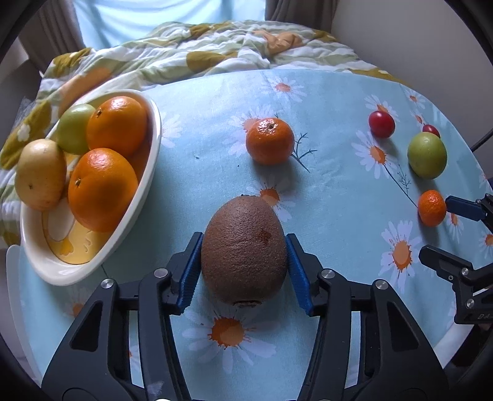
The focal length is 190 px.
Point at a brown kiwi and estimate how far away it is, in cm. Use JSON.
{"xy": [243, 256], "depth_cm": 8.9}
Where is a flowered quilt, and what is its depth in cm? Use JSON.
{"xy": [175, 52], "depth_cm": 50.6}
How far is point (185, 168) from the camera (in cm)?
15.0
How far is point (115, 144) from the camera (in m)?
0.116
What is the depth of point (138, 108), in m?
0.127
